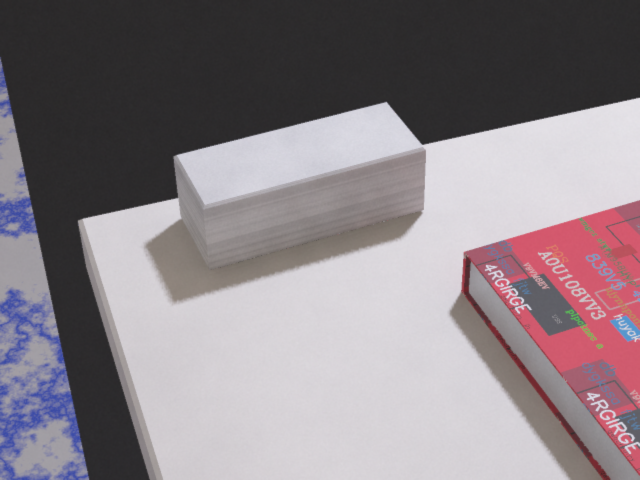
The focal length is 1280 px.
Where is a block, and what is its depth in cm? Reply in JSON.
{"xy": [299, 184], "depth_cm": 50.9}
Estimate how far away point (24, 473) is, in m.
1.303
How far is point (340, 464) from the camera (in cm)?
43.9
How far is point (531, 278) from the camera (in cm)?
47.9
